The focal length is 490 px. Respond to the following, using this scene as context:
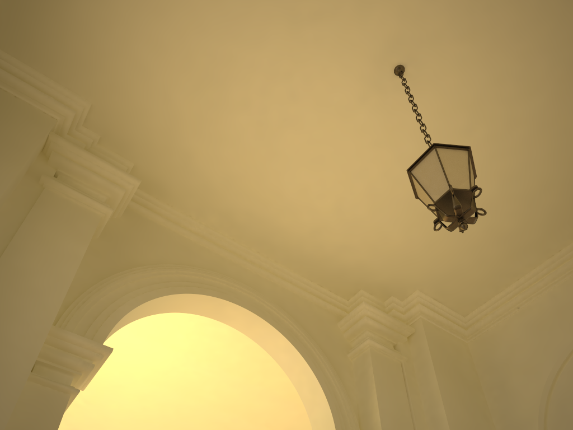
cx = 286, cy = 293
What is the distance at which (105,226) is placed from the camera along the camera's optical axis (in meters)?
5.30

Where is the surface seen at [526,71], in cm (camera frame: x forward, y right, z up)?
(482, 236, 217)

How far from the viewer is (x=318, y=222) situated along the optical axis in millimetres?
6115

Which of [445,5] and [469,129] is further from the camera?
[469,129]

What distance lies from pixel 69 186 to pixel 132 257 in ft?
3.08

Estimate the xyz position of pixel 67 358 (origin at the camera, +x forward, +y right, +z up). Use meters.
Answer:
(3.94, -1.76, -0.53)

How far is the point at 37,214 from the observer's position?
14.5 feet

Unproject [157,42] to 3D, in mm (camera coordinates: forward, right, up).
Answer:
(4639, -1221, 2374)

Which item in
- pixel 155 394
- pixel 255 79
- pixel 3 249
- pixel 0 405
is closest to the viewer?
pixel 0 405

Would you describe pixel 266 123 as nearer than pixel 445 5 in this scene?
No

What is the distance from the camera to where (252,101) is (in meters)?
5.03

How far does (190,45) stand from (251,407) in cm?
648

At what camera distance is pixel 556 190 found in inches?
227

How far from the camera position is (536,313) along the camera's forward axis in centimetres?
657

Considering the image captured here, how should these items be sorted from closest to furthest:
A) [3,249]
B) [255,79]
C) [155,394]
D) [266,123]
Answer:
[3,249]
[255,79]
[266,123]
[155,394]

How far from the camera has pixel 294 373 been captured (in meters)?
5.97

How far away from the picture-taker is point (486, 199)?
587 cm

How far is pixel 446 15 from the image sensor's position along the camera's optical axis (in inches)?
176

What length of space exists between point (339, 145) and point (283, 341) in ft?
7.67

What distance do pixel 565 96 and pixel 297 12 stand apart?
9.32ft

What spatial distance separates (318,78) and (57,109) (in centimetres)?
261

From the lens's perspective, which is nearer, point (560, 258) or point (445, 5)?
point (445, 5)

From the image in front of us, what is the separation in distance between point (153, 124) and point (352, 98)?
2.11 meters
